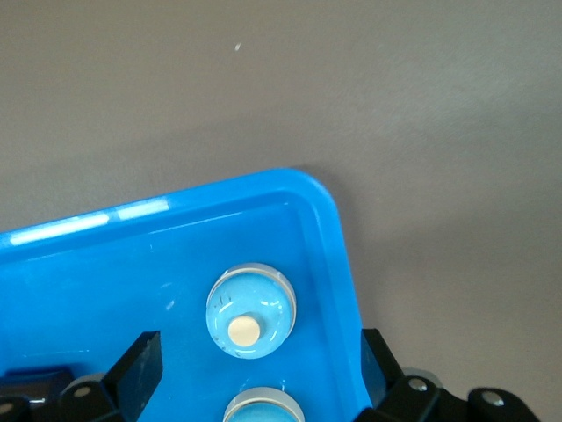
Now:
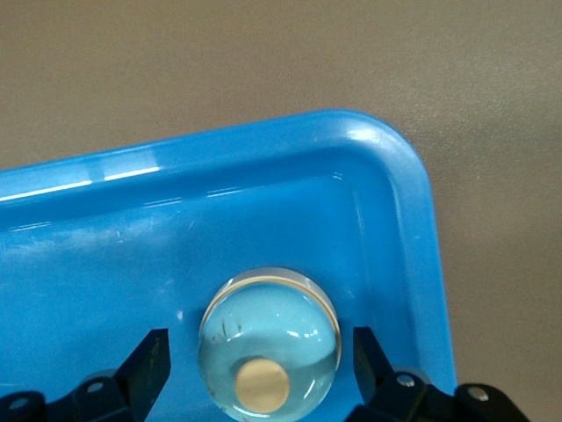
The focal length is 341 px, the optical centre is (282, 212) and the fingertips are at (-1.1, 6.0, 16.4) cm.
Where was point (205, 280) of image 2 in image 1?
[209, 272]
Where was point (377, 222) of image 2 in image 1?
[311, 231]
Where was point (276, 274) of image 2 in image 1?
[253, 267]
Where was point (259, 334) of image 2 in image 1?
[242, 303]
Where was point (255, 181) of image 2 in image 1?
[236, 209]
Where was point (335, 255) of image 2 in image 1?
[288, 250]
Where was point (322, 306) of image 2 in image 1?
[283, 286]
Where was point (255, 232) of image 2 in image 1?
[239, 240]
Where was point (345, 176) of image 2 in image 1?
[290, 204]
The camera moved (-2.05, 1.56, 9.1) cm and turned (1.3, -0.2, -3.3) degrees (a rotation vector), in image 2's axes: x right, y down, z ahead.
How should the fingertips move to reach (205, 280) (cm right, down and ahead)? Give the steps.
Same point in image 1: (209, 272)
Lens distortion: small
Corrected for the turn = (209, 272) rotated by (-1.3, 0.2, 3.3) degrees = (206, 276)
Parallax in y = 276 - 280 = -4 px, too small to triangulate
Depth ≈ 16.5 cm
Right of the camera = (x - centre x) · depth / focal length = (205 - 282) · 16.5 / 341 = -3.7 cm
Down from the camera = (y - centre y) · depth / focal length = (280 - 212) · 16.5 / 341 = 3.3 cm
From the fingertips = (right, down, depth) - fingertips = (-3.7, 3.3, 16.5) - (-1.1, 6.0, 16.4) = (-2.6, -2.7, 0.1) cm
Between the fingers? no
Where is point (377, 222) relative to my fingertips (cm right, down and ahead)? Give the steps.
Same point in image 1: (311, 231)
Lens distortion: small
Corrected for the turn = (311, 231) rotated by (-1.3, 0.2, 3.3) degrees = (311, 240)
Parallax in x = 311 - 377 = -66 px
Pixels from centre = 311 - 282 = 29 px
Depth = (focal length · move right - pixels from centre · move ahead) / parallax = (341 · (-2.05) - 29 · 9.1) / (-66) = (-699.05 - 263.9) / (-66) = -962.95 / (-66) = 14.6 cm
Right of the camera = (x - centre x) · depth / focal length = (377 - 282) · 14.6 / 341 = 4.1 cm
Down from the camera = (y - centre y) · depth / focal length = (222 - 212) · 14.6 / 341 = 0.4 cm
From the fingertips = (right, down, depth) - fingertips = (4.1, 0.4, 14.6) - (-1.1, 6.0, 16.4) = (5.2, -5.6, -1.8) cm
Between the fingers? no
